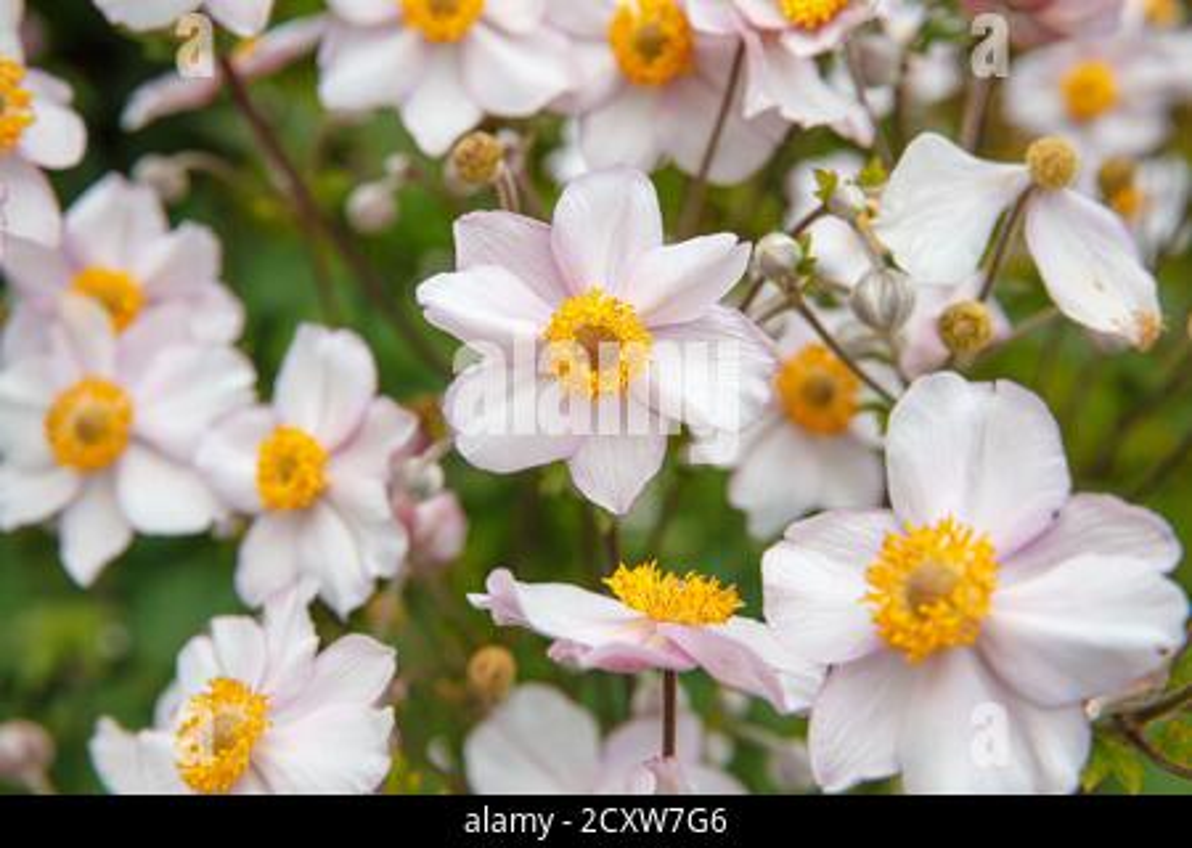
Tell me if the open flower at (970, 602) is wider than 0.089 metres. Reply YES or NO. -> NO
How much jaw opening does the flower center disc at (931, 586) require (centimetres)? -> 2.0 centimetres
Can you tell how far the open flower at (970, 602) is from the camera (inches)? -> 14.6 inches
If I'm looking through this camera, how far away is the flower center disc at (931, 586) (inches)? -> 14.5 inches
